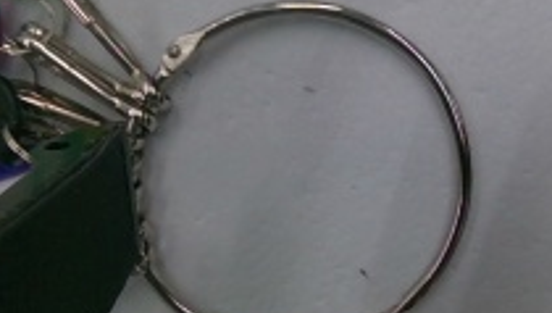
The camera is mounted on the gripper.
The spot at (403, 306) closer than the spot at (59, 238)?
no

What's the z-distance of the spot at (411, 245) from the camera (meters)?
0.137 metres

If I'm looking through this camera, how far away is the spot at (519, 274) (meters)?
0.131 metres

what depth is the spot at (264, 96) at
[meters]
0.140 metres

